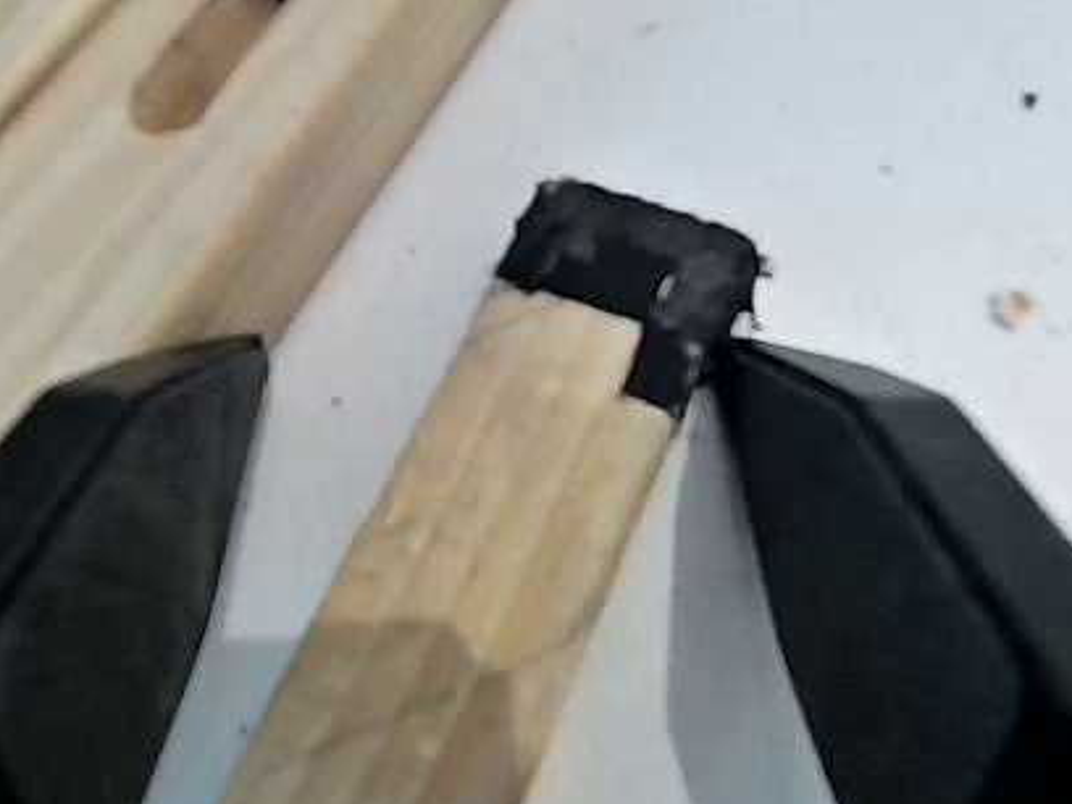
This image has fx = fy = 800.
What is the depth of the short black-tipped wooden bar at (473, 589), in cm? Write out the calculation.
Physical span ≈ 2.6 cm
Opposite edges: (359, 533), (588, 645)
Span in pixels = √((588 − 359)² + (645 − 533)²) = 255 px
Depth = focal length × physical span / span in pixels = 800 × 2.6 / 255 = 8.2 cm
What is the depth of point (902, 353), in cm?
9.8
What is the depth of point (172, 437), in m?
0.078
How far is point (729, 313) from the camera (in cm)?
9.1
